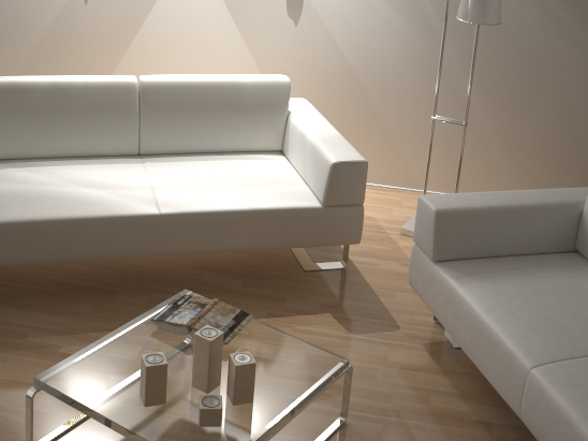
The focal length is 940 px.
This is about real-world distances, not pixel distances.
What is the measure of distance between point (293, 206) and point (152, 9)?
5.56 feet

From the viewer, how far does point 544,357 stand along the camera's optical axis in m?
3.07

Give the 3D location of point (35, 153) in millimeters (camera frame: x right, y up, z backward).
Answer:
(-1151, 294, -4174)

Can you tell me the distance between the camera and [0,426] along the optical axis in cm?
316

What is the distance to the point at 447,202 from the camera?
11.9 ft

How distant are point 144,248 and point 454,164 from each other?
2014 mm

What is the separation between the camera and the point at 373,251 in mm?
4529

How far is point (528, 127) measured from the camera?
5.01m

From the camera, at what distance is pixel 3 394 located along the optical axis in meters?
3.31

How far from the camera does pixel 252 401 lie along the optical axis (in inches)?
117

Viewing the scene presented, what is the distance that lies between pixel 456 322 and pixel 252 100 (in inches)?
60.3

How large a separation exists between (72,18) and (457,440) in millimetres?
3137

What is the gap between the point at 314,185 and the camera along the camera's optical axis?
4.09 m

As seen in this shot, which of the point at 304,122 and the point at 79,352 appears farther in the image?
the point at 304,122

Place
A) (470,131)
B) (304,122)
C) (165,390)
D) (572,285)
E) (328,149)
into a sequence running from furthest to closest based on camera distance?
1. (470,131)
2. (304,122)
3. (328,149)
4. (572,285)
5. (165,390)

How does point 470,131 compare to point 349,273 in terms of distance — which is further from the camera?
point 470,131

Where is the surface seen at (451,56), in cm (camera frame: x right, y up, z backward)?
(83, 86, -492)

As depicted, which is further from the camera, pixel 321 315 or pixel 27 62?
pixel 27 62

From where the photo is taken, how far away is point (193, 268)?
13.9 feet

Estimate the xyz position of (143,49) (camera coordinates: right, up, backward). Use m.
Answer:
(-0.84, 0.94, -5.14)

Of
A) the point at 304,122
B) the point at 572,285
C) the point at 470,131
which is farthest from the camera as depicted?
the point at 470,131

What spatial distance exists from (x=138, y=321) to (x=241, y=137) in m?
1.36

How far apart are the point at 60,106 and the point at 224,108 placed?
2.47ft
